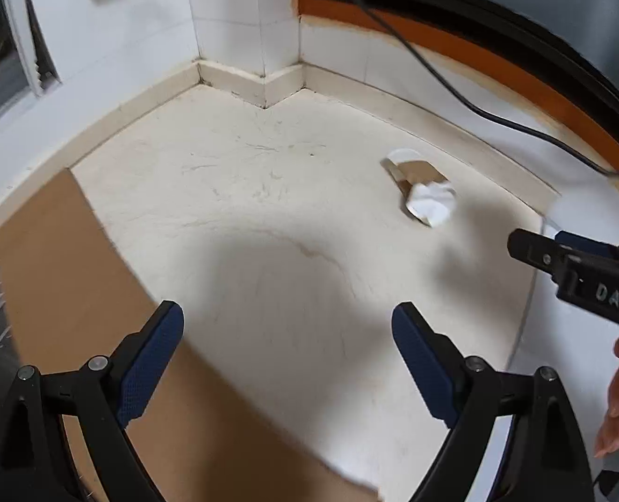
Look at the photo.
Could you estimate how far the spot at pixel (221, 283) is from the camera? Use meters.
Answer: 0.236
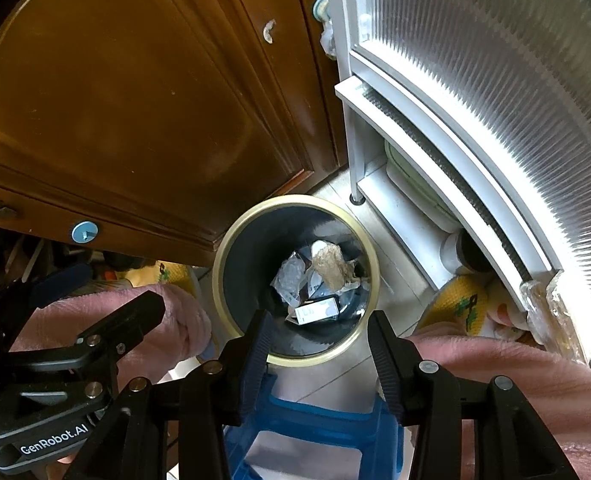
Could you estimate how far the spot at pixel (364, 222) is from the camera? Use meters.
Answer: 0.581
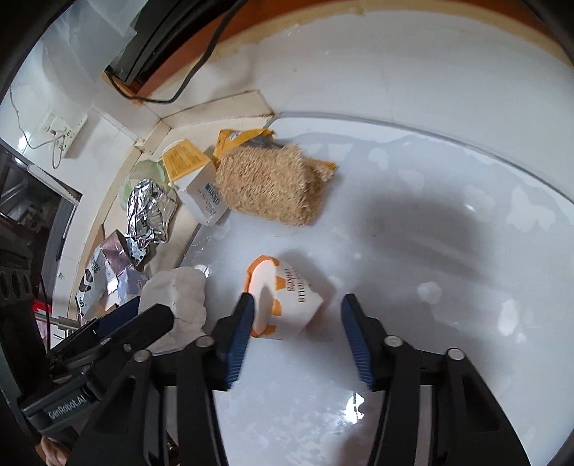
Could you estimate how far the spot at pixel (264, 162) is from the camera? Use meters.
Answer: 0.141
